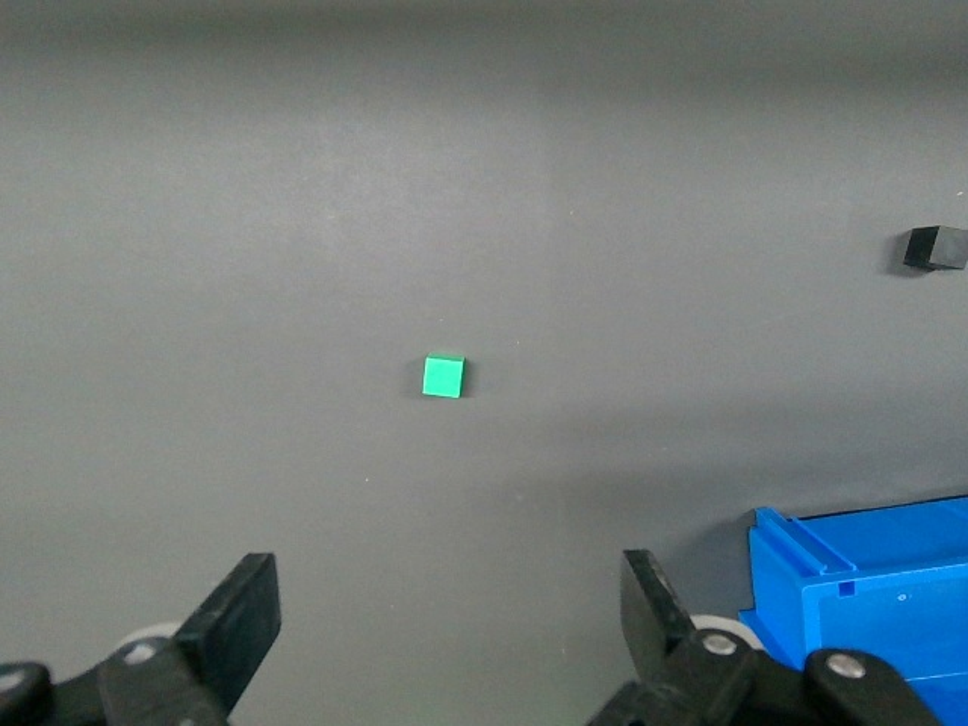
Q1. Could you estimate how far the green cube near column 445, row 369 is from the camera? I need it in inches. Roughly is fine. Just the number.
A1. 22

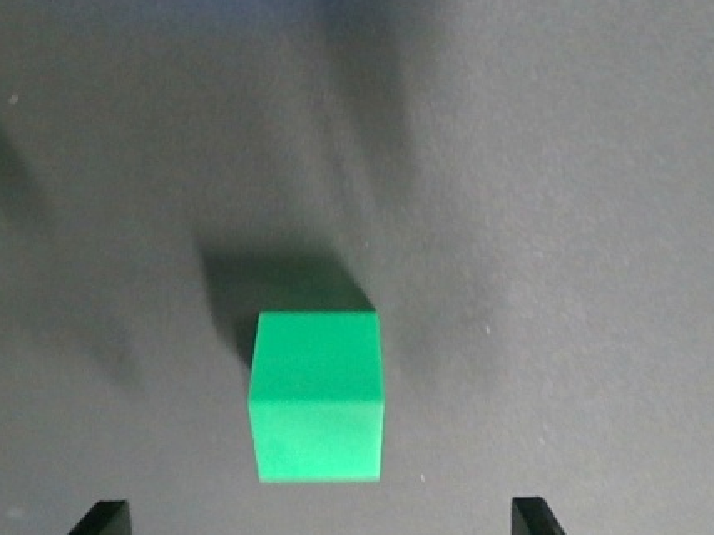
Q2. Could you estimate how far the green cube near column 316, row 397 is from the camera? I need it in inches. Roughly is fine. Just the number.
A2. 6

